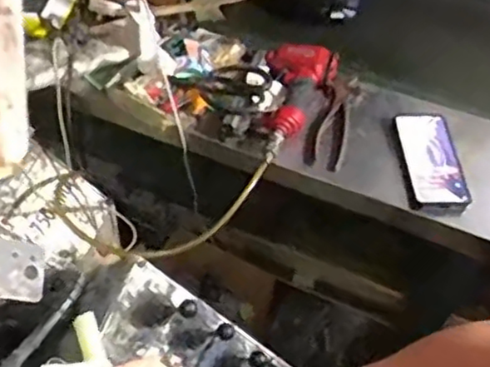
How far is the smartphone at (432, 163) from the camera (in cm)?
100.3
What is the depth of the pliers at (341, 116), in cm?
107.1
